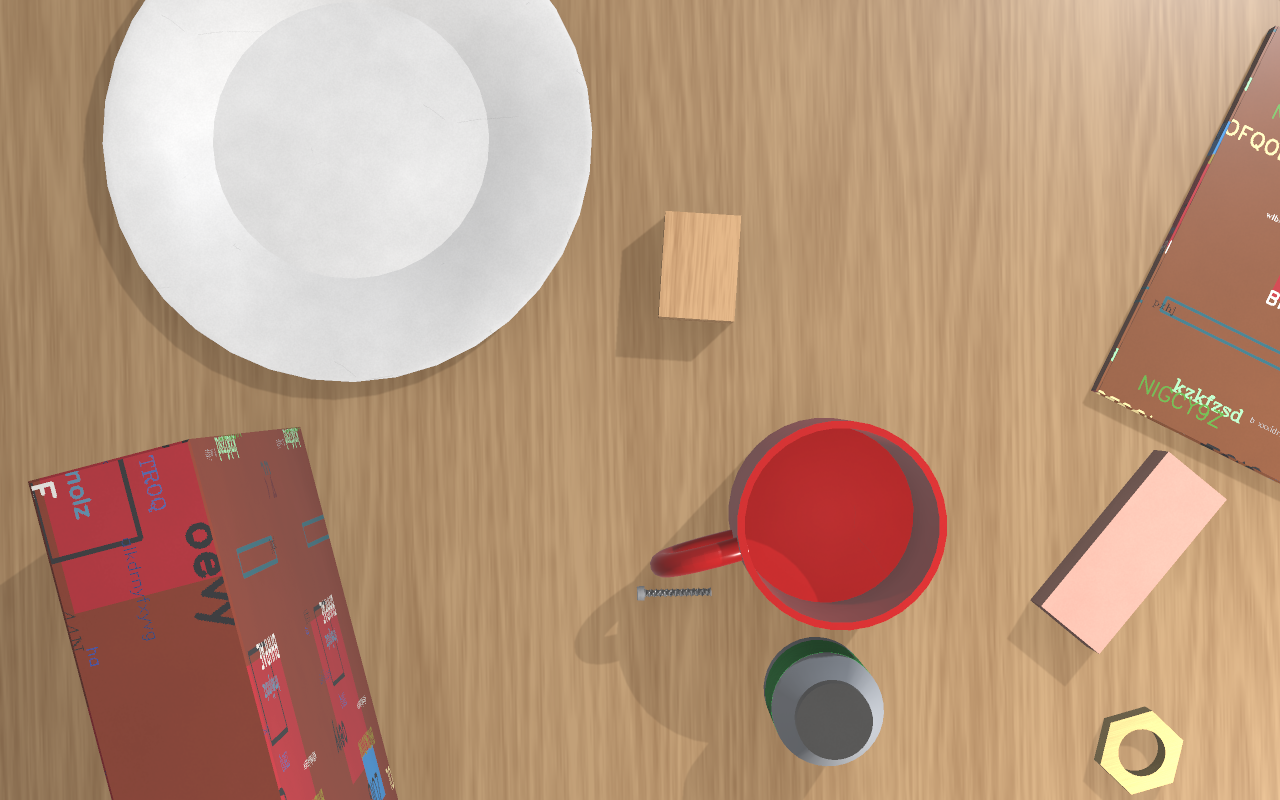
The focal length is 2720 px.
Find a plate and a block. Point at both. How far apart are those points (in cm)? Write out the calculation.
Plate: at (347, 172), depth ≈ 117.8 cm
Block: at (1128, 549), depth ≈ 115.0 cm
Offset in the image plane ≈ 37.0 cm
Depth offset = 117.8 − 115.0 = 2.8 cm
Distance = √(offset in the image plane² + depth offset²) = √(37.0² + 2.8²) = 37.1 cm
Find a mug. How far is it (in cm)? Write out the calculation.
Pixel: (828, 524)
Edge pixels: (731, 489), (941, 557)
Apparent span = √((941 − 731)² + (557 − 489)²) = 221 px
Real span ≈ 9.0 cm
Distance = focal length × real span / apparent span = 2720 × 9.0 / 221 = 110.8 cm
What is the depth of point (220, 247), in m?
1.173
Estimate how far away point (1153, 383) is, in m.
1.169
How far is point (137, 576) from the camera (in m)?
0.890
